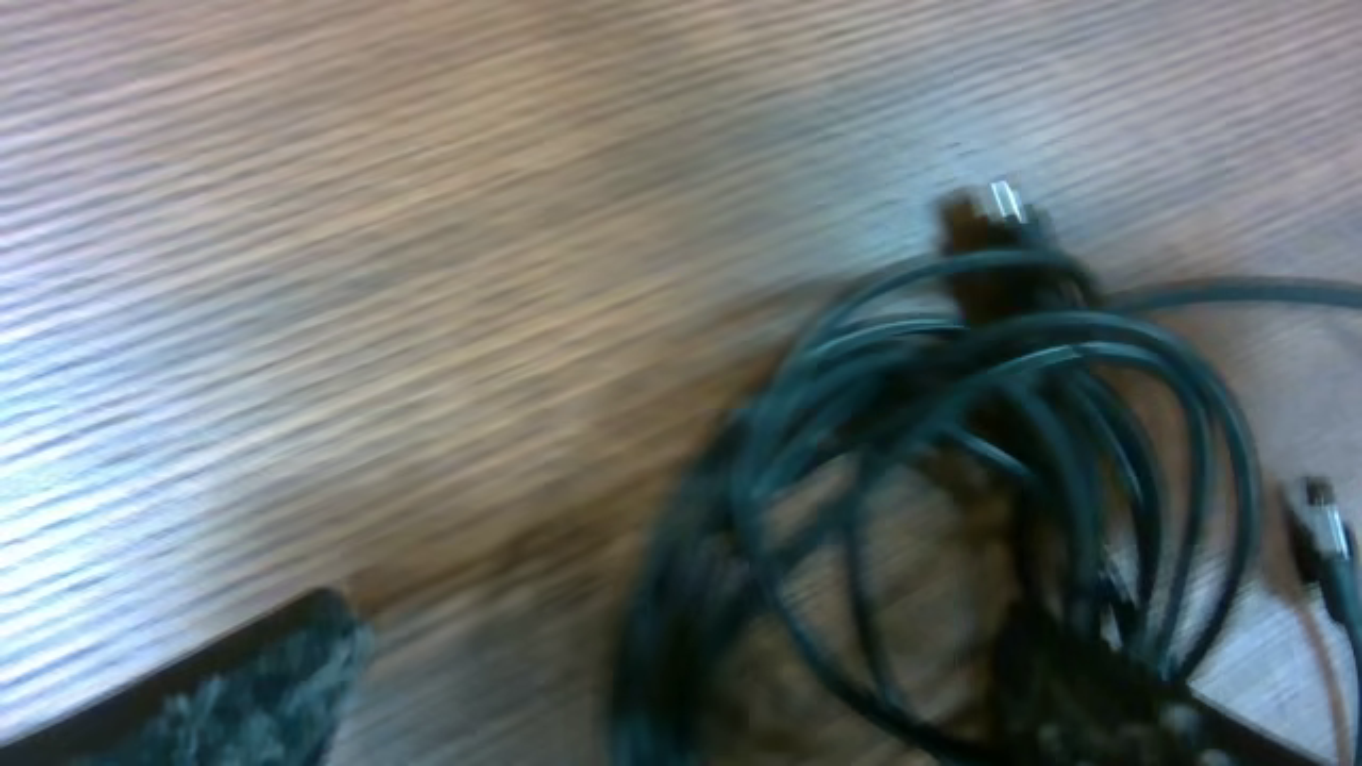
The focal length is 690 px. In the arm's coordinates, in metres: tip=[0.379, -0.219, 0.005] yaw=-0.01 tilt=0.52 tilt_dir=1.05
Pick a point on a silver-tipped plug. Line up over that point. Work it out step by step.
Silver-tipped plug: pixel (1009, 205)
Spot straight below the gripper: (649, 594)
Offset right in the picture ≈ 0.069 m
Offset up in the picture ≈ 0.068 m
Picture right, in the arm's axes = (cos(yaw), sin(yaw)) = (cos(-0.01), sin(-0.01)) = (1.000, -0.010)
Picture up, in the arm's axes = (-sin(yaw), cos(yaw)) = (0.010, 1.000)
Move = offset right · picture right + offset up · picture up = 0.069 · (1.000, -0.010) + 0.068 · (0.010, 1.000) = (0.070, 0.067) m
Target = tip + move = (0.379, -0.219) + (0.070, 0.067) = (0.449, -0.152) m
Length of the move = √(0.070² + 0.067²) = 0.097 m
Lined up before moving (within 0.02 m)? 0.097 ≥ 0.02, so no
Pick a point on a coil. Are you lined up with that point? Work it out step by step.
Coil: pixel (980, 488)
Spot straight below the gripper: (649, 594)
Offset right in the picture ≈ 0.064 m
Offset up in the picture ≈ 0.014 m
Picture right, in the arm's axes = (cos(yaw), sin(yaw)) = (cos(-0.01), sin(-0.01)) = (1.000, -0.010)
Picture up, in the arm's axes = (-sin(yaw), cos(yaw)) = (0.010, 1.000)
Move = offset right · picture right + offset up · picture up = 0.064 · (1.000, -0.010) + 0.014 · (0.010, 1.000) = (0.064, 0.013) m
Target = tip + move = (0.379, -0.219) + (0.064, 0.013) = (0.443, -0.206) m
Length of the move = √(0.064² + 0.013²) = 0.065 m
Lined up (within 0.02 m)? 0.065 ≥ 0.02, so no
